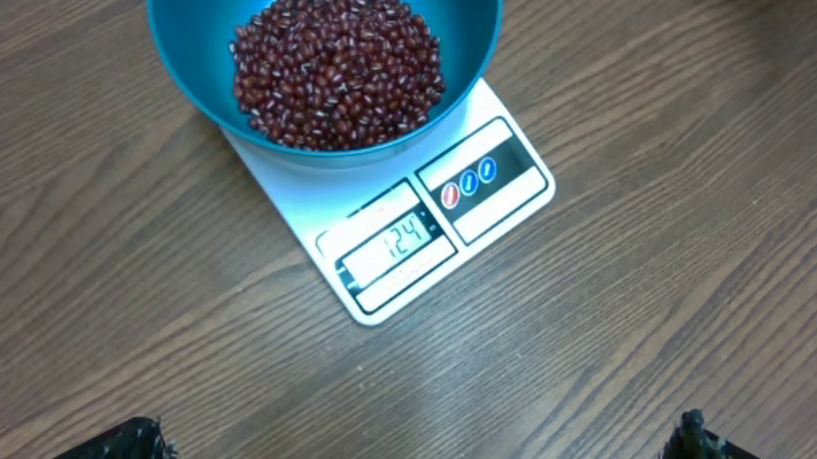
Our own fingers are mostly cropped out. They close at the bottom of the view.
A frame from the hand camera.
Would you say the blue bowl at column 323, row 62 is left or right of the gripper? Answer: Left.
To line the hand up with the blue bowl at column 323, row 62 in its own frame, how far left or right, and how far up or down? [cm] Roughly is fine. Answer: 5 cm to the left, then 5 cm up.
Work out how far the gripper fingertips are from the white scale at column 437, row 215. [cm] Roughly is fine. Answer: ~23 cm.
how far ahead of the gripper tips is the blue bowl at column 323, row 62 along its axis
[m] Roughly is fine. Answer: ~0.24 m.
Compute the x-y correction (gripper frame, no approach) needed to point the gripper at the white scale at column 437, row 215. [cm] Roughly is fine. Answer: 1 cm to the right, then 4 cm down.
